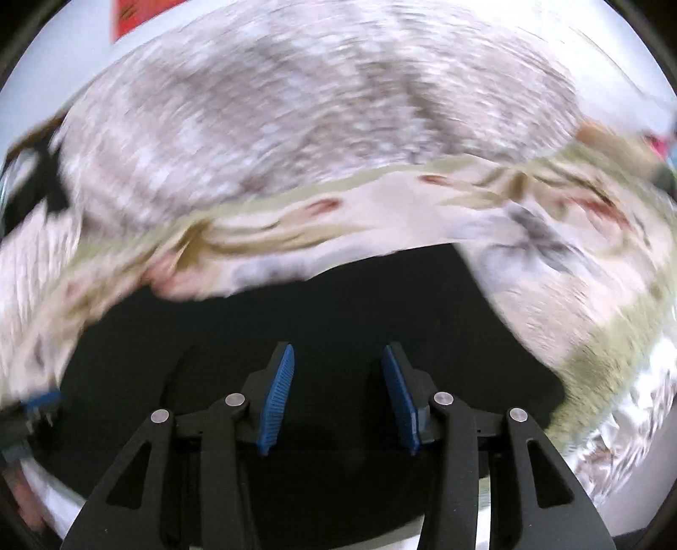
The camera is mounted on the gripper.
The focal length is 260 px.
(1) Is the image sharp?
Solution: No, it looks soft and blurry, especially in the background.
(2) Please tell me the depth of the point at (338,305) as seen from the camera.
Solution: around 0.179 m
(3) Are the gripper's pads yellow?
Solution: No, they're blue.
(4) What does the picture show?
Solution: A black gripper with two blue-padded fingers is over a dark piece of fabric lying on a floral cloth, with a bunched-up pale textured cover behind it.
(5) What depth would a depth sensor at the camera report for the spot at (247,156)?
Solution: around 0.429 m
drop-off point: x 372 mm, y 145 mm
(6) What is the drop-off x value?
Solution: 372 mm
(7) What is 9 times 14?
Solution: 9 times 14 is 126.
